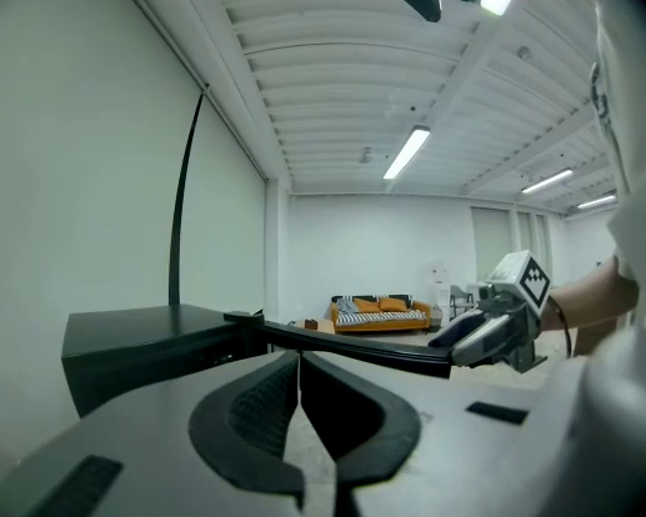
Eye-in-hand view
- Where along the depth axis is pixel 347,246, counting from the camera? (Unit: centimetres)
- About 389 cm.
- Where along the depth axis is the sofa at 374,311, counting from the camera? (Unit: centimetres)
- About 341 cm.
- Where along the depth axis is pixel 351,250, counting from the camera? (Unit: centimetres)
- About 389 cm.
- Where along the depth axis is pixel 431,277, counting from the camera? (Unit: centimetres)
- About 381 cm.
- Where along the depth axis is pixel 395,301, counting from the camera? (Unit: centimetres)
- About 356 cm.
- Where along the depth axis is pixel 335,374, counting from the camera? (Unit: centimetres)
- About 8 cm.
